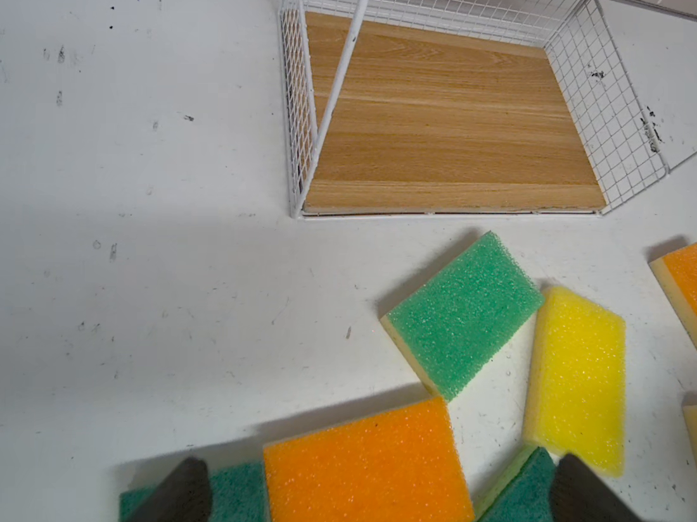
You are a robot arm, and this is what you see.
[request] If the yellow foam sponge at (576, 380) tows the rectangular orange foam sponge at (365, 483) behind it, which way is the pair heading in the image, left or right?
[reply] right
[request] To put a marker next to the yellow foam sponge at (576, 380) on the side nearest the light green foam sponge at (462, 314), should it go on the right or left of the yellow foam sponge at (576, 380) in the photo?
[reply] left
[request] If the screen darkens row by row starting at the bottom, which of the light green foam sponge at (462, 314) or the rectangular orange foam sponge at (365, 483) goes dark first?
[reply] the rectangular orange foam sponge
[request] If the gripper ignored the item closer to the image's top edge, which of the rectangular orange foam sponge at (365, 483) or the yellow foam sponge at (576, 380) would it pick?
[reply] the rectangular orange foam sponge
